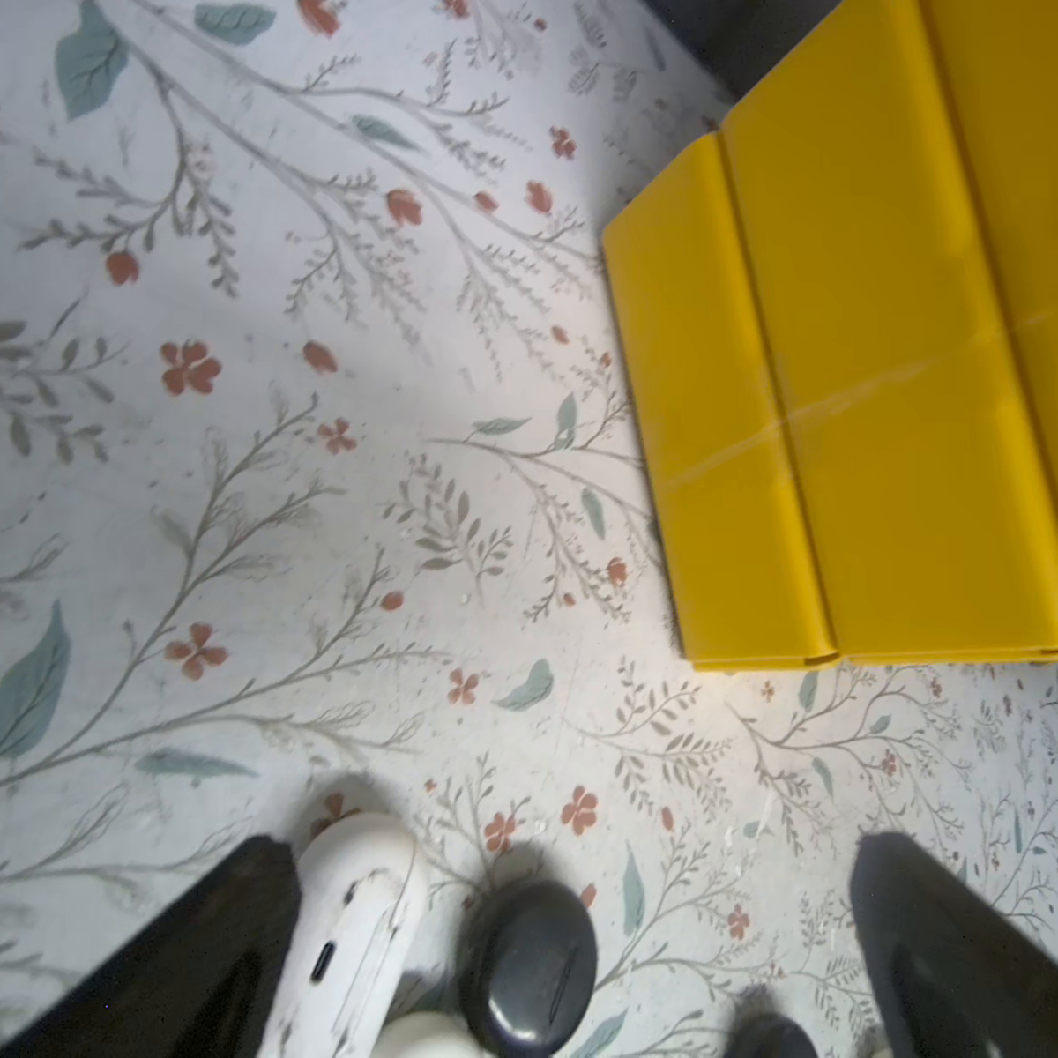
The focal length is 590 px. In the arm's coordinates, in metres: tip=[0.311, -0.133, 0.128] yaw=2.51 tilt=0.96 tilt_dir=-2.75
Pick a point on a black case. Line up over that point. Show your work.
Black case: at (529, 961)
Spot straight below the gripper: (347, 800)
Error right in the image ≈ 0.057 m
Error up in the image ≈ -0.046 m
Image right, in the arm's axes = (cos(yaw), sin(yaw)) = (cos(2.51), sin(2.51)) = (-0.807, 0.590)
Image up, in the arm's axes = (-sin(yaw), cos(yaw)) = (-0.590, -0.807)
Move = error right × image right + error up × image up = 0.057 × (-0.807, 0.590) + (-0.046) × (-0.590, -0.807) = (-0.019, 0.071) m
New position = tip + move = (0.311, -0.133) + (-0.019, 0.071) = (0.292, -0.062) m
Length of the move = √((-0.019)² + 0.071²) = 0.073 m
Already lined up (within 0.02 m)? 0.073 ≥ 0.02, so no
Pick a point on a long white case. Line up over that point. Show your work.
Long white case: at (354, 926)
Spot straight below the gripper: (347, 800)
Error right in the image ≈ -0.002 m
Error up in the image ≈ -0.026 m
Image right, in the arm's axes = (cos(yaw), sin(yaw)) = (cos(2.51), sin(2.51)) = (-0.807, 0.590)
Image up, in the arm's axes = (-sin(yaw), cos(yaw)) = (-0.590, -0.807)
Move = error right × image right + error up × image up = -0.002 × (-0.807, 0.590) + (-0.026) × (-0.590, -0.807) = (0.017, 0.020) m
New position = tip + move = (0.311, -0.133) + (0.017, 0.020) = (0.328, -0.113) m
Length of the move = √(0.017² + 0.020²) = 0.026 m
Already lined up (within 0.02 m)? 0.026 ≥ 0.02, so no
